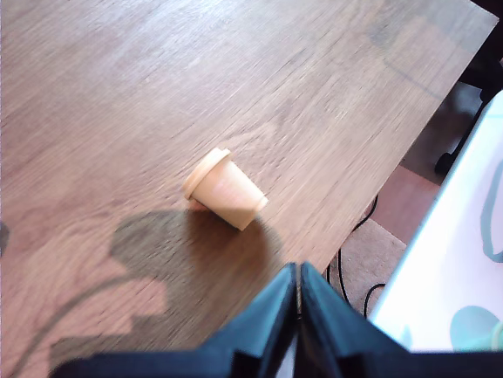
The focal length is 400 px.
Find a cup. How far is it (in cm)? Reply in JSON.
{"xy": [215, 183], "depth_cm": 22.0}
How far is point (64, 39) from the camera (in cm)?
27.8
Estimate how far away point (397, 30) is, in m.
0.361
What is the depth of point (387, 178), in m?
0.281
